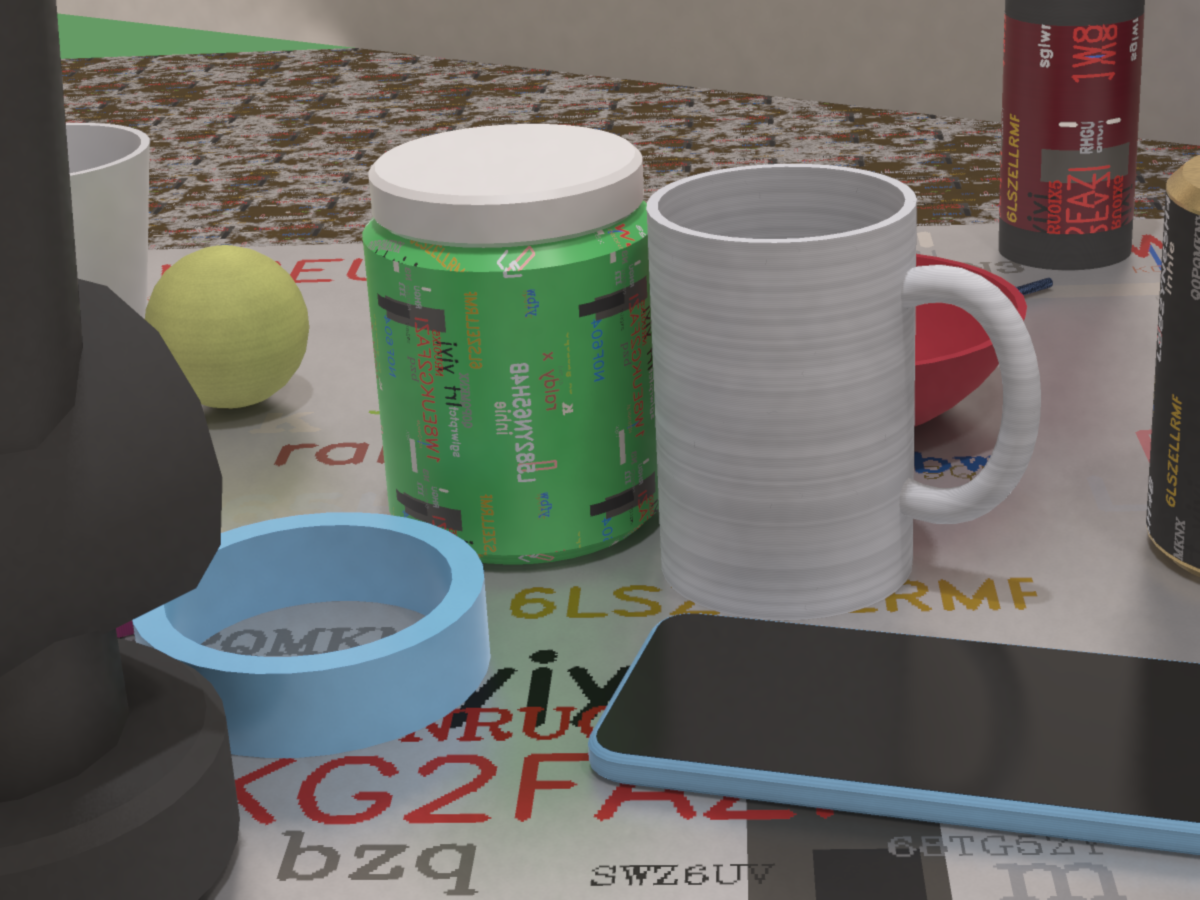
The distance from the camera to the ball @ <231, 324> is 28 inches.
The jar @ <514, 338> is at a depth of 23 inches.
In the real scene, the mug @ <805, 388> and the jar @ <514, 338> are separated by 3 inches, point to point.
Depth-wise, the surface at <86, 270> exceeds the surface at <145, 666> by 10 inches.
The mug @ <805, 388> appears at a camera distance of 22 inches.
